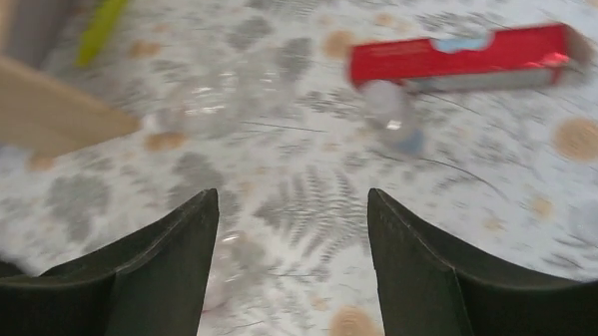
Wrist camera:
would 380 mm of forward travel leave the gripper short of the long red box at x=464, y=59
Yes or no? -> no
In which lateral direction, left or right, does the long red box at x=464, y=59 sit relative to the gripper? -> right
